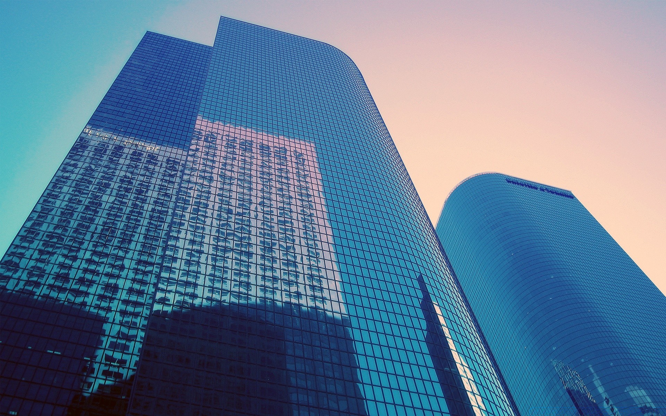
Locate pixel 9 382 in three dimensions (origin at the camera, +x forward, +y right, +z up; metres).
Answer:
(58.69, -37.40, -20.22)

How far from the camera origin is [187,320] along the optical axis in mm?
63719

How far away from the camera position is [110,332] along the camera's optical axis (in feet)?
231

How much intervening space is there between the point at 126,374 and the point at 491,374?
165 feet

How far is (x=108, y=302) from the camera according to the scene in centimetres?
7494

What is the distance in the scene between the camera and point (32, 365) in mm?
62031

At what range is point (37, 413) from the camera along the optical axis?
5775 cm

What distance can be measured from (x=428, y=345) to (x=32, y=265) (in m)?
60.3

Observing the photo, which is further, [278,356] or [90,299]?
[90,299]

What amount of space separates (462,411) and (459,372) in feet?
20.4

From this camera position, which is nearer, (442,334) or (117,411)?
(117,411)

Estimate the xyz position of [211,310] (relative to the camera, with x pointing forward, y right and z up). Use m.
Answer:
(66.12, -15.90, -13.41)

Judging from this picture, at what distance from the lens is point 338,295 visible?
74.9m

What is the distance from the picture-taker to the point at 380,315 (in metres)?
73.1

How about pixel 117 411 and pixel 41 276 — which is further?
pixel 41 276

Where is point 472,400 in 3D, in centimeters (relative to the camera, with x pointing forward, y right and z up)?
(6506, 1787, -2473)

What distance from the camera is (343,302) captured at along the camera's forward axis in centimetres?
7394

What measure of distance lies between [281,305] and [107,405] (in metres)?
24.5

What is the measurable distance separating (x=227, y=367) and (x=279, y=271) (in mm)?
19386

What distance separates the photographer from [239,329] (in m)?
64.3

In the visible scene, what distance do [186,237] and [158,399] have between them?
27.2 m
